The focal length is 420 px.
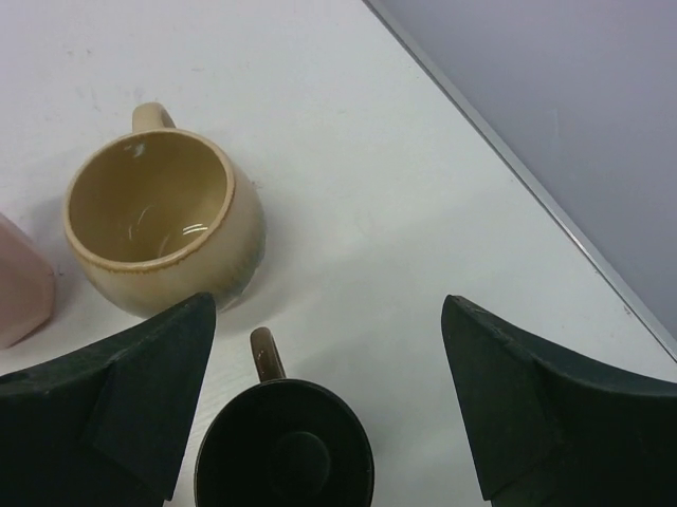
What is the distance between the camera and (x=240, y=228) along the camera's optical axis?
20.5cm

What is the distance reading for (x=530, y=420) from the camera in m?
0.084

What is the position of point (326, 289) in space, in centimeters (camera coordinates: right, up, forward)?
(-0.6, -2.5, 27.1)

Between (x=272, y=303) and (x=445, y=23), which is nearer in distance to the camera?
(x=272, y=303)

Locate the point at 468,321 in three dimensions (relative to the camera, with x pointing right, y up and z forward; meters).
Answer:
(0.039, -0.020, 0.122)

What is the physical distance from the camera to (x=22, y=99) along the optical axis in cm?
33.8

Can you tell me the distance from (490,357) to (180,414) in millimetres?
85

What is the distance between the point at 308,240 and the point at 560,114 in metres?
0.222

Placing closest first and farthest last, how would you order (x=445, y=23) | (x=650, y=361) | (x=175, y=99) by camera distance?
(x=650, y=361), (x=175, y=99), (x=445, y=23)

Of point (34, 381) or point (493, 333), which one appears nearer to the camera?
point (34, 381)

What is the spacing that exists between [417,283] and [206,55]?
10.73 inches

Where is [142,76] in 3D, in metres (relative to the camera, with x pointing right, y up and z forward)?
(-0.166, 0.150, 0.353)

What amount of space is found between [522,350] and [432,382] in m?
0.165

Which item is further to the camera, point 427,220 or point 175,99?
point 175,99

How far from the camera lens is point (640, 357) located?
25.7cm

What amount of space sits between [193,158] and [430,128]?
18.9 cm

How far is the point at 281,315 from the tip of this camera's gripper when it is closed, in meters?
0.120

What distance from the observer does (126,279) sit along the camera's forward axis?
0.194 metres

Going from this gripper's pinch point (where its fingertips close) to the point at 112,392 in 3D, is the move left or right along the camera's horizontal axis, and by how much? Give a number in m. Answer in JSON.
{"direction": "left", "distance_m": 0.040}

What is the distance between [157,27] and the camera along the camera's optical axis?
1.247ft

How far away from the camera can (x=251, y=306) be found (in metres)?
0.265

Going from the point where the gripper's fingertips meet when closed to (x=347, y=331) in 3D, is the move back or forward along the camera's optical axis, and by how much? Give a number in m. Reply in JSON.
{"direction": "forward", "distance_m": 0.110}

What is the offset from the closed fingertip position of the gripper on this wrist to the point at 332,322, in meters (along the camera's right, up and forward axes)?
(0.001, -0.026, 0.112)

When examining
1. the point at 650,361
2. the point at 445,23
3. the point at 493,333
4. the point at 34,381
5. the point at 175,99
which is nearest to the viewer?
the point at 34,381

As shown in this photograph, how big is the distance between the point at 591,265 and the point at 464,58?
22.9 centimetres

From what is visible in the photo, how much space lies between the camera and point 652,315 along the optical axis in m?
0.272

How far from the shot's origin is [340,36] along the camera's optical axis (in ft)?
1.244
